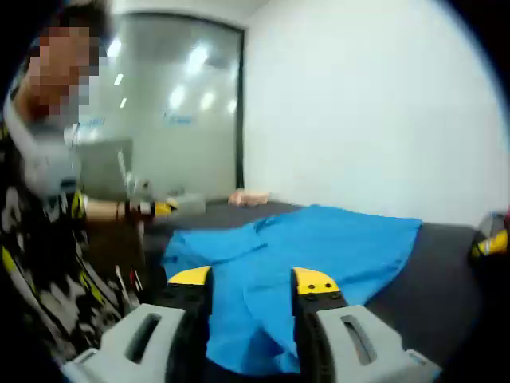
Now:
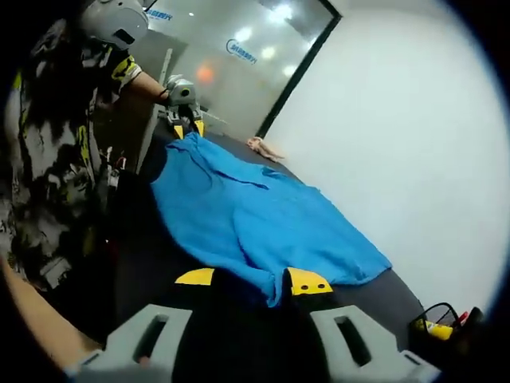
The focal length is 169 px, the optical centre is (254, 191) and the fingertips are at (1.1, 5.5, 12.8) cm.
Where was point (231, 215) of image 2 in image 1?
[243, 302]
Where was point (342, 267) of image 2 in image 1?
[372, 278]
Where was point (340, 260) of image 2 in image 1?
[367, 273]
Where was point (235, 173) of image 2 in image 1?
[230, 252]
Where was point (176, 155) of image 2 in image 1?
[172, 269]
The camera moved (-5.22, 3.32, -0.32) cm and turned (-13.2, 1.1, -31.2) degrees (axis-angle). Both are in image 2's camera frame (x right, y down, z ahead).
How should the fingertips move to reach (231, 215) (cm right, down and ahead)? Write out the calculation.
In image 1: (243, 302)
Lens distortion: too large to triangulate
Depth: about 20.1 cm
Right of the camera = (x - centre x) * depth / focal length = (231 - 254) * 20.1 / 169 = -2.7 cm
Down from the camera = (y - centre y) * depth / focal length = (215 - 191) * 20.1 / 169 = 2.9 cm
Offset = (right, down, depth) - fingertips = (-2.7, 2.9, 20.1) - (1.1, 5.5, 12.8) = (-3.8, -2.6, 7.3) cm
Would closing now pinch that exact spot? no
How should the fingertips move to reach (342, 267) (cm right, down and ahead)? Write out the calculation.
In image 1: (372, 278)
Lens distortion: too large to triangulate
Depth: about 22.3 cm
Right of the camera: about 14.1 cm
Down from the camera: about 12.2 cm
Offset = (right, down, depth) - fingertips = (14.1, 12.2, 22.3) - (1.1, 5.5, 12.8) = (13.0, 6.7, 9.5) cm
Would closing now pinch that exact spot? no
